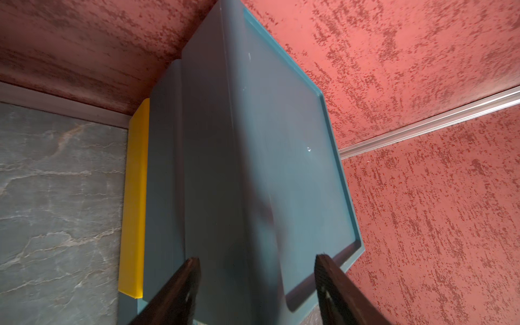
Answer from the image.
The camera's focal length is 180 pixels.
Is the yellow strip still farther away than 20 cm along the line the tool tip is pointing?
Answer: No.
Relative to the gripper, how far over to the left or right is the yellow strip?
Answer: Left 13.2 cm.
